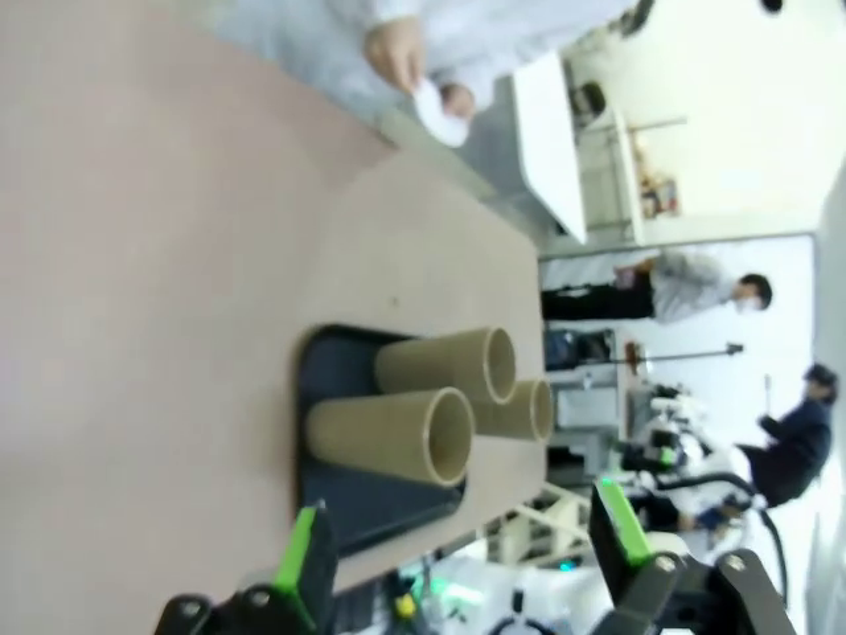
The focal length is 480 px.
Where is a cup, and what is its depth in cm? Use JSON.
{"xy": [410, 435], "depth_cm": 40.7}
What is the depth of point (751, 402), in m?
2.501
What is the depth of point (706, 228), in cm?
304.2
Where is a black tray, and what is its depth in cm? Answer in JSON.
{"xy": [374, 508], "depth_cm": 56.7}
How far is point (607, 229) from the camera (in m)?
3.658
